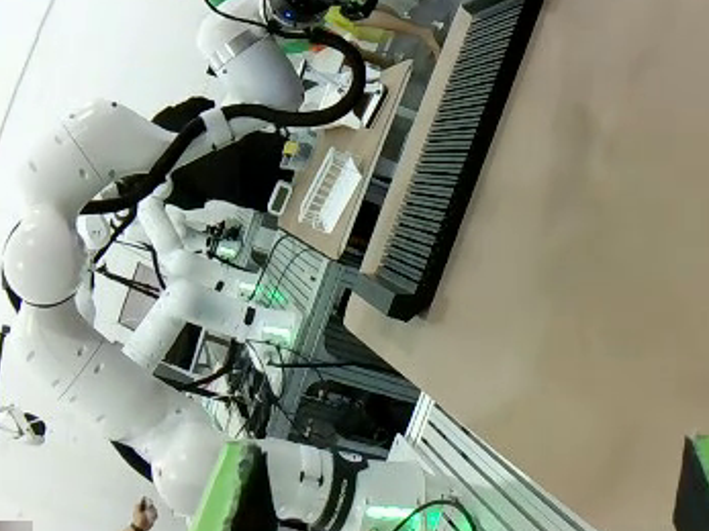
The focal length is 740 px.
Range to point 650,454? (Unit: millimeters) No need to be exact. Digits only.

458

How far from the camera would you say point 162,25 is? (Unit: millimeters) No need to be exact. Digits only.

4779

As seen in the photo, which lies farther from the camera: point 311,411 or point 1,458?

point 1,458

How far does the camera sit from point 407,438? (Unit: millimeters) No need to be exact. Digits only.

1183

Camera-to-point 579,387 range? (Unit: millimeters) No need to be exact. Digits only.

564

